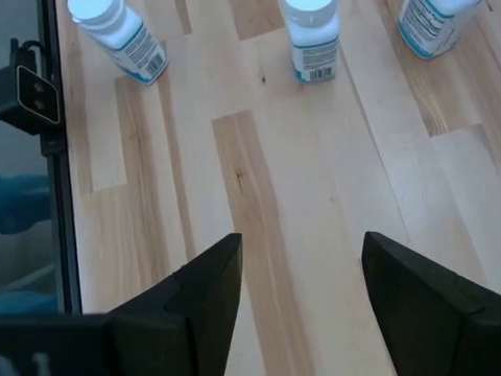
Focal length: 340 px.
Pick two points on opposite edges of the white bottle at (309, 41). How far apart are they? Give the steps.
True span ≈ 3.5 cm
Endpoints: (291, 41), (337, 41)
Span in the image = 337 - 291 = 46 px
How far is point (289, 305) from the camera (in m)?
0.26
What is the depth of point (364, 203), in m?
0.27
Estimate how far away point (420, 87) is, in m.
0.29
